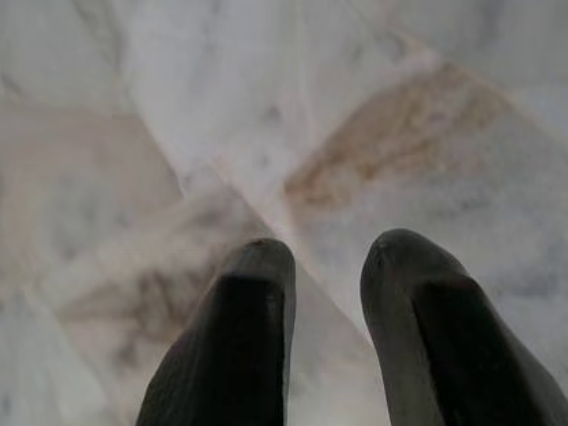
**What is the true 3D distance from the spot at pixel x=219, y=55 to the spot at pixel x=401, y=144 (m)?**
0.304 m

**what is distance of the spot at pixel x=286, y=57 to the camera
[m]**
0.788 m

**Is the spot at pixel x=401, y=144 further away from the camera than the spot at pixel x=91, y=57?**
No

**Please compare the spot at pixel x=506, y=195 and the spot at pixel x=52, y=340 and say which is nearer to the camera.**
The spot at pixel x=506, y=195

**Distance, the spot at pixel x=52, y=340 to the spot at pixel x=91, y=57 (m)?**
0.441 m

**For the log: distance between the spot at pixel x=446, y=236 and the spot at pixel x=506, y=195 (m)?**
0.086 m

